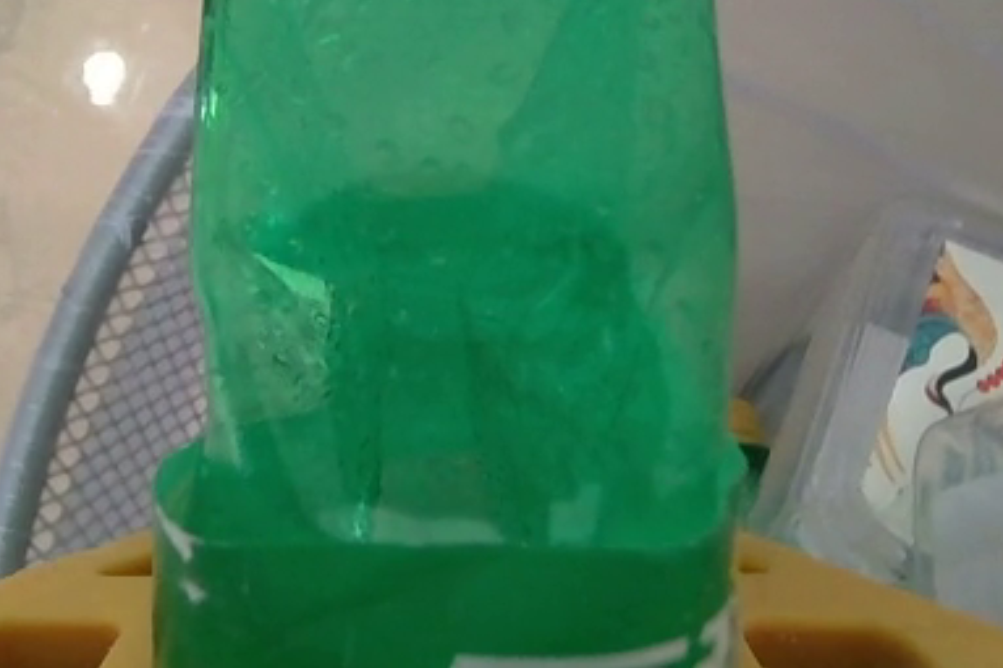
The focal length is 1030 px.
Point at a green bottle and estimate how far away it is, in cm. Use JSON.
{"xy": [443, 525], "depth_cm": 5.4}
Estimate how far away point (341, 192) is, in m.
0.061
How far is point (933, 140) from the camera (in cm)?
22.0
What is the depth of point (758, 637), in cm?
7.0
